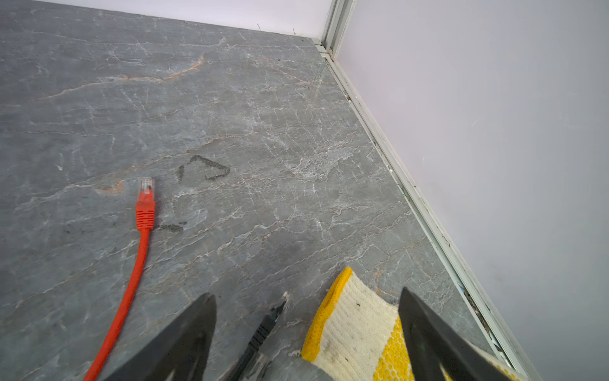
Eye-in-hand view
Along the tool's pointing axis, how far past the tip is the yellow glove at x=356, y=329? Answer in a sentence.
Only counting the approach direction, the yellow glove at x=356, y=329 is forward of the fingertip plane by 42 millimeters.
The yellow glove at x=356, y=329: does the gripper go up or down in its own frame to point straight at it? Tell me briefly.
It's down.
